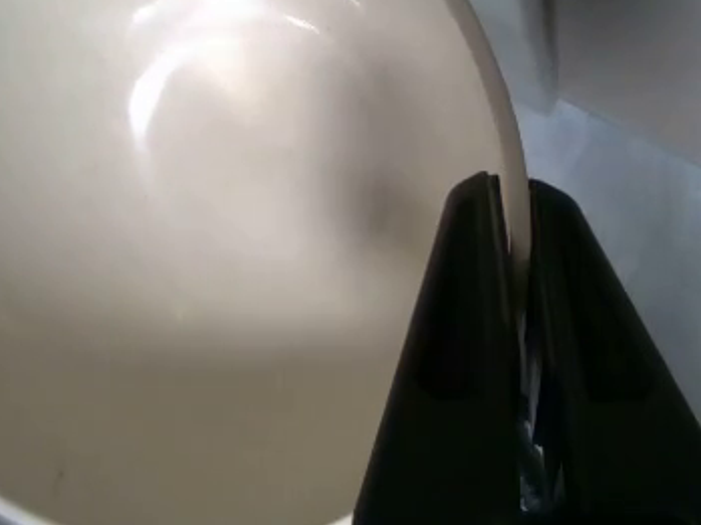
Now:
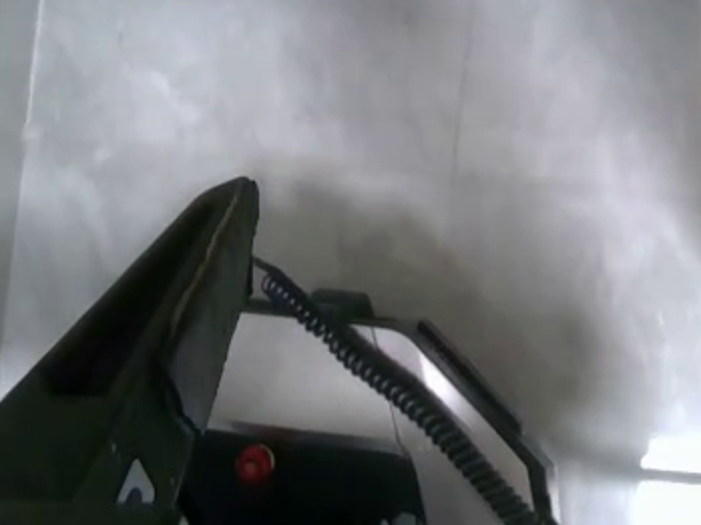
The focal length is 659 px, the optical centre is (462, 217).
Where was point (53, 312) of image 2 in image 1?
hidden
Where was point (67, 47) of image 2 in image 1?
hidden
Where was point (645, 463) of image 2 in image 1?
out of view
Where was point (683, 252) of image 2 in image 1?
out of view
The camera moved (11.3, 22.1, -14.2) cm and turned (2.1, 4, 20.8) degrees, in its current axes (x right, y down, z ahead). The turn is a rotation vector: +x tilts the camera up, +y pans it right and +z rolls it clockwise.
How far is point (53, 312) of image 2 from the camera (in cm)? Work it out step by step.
In image 1: hidden, so can't triangulate
Estimated depth ~ 82.8 cm
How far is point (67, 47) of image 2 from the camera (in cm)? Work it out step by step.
In image 1: hidden, so can't triangulate
Estimated depth ~ 82.4 cm
